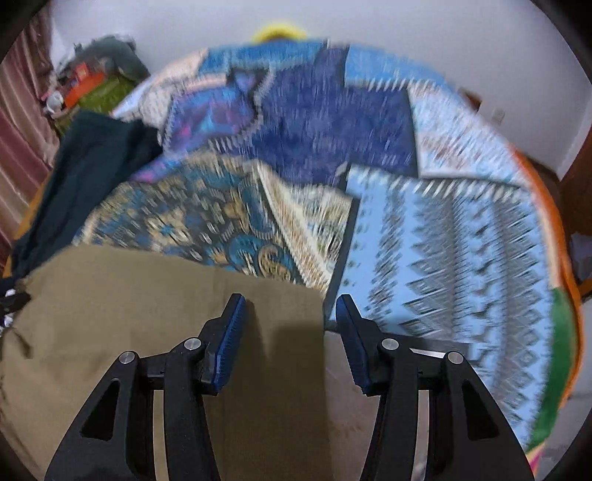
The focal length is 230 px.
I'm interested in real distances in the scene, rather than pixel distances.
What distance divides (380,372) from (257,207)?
5.53 inches

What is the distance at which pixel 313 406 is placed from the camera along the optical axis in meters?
0.12

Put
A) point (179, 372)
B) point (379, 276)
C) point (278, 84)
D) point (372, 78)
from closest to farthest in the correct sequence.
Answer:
point (179, 372) < point (379, 276) < point (372, 78) < point (278, 84)

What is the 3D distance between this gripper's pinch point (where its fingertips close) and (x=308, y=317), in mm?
24

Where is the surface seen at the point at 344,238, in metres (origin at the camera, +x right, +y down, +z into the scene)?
(0.043, -0.005, 0.176)

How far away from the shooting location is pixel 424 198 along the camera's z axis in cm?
17.1

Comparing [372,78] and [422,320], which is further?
[372,78]

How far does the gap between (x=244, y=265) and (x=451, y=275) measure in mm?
148

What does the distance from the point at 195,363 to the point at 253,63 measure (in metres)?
0.47

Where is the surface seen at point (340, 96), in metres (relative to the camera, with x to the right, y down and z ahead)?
(0.069, -0.201, 0.255)

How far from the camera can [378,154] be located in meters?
0.21

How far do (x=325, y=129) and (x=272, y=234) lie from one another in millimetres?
163

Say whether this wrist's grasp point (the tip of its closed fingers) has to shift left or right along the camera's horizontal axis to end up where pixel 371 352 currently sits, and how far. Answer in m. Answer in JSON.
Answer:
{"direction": "right", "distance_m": 0.029}

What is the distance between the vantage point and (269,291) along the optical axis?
152mm

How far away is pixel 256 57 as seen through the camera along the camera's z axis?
0.34 metres

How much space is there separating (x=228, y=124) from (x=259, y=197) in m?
0.20

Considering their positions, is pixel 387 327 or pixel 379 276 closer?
pixel 387 327

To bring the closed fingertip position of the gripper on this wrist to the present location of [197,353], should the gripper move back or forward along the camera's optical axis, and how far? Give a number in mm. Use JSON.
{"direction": "back", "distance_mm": 57}

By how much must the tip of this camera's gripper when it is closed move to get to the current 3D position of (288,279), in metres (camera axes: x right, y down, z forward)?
(-0.002, -0.012, 0.033)

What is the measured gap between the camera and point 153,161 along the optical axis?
25.3 cm

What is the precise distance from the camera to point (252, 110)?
288mm

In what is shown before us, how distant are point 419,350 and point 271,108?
32.1 centimetres

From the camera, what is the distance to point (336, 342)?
13.8 cm

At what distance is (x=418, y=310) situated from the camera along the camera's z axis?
0.424 ft

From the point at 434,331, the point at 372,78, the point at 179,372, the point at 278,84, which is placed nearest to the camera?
the point at 179,372

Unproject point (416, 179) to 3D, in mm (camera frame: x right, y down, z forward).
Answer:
(118, -62, 183)

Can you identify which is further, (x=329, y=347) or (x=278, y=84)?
(x=278, y=84)
